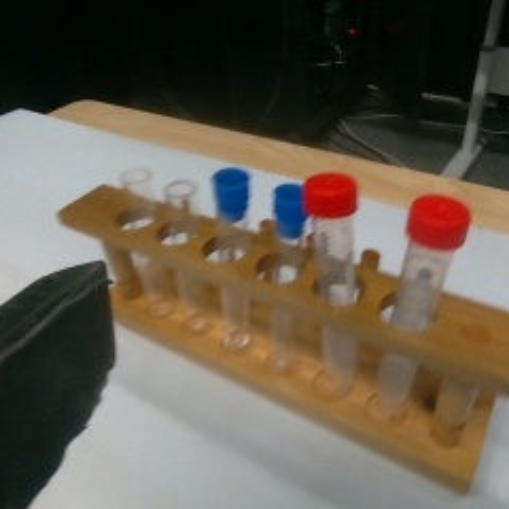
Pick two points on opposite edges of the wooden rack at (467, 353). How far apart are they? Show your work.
Physical span ≈ 24.8 cm
Opposite edges: (65, 210), (493, 405)
Span in the image = √((493 - 65)² + (405 - 210)²) = 470 px
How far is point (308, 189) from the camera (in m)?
0.17
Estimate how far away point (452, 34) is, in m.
1.91
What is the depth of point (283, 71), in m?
1.55
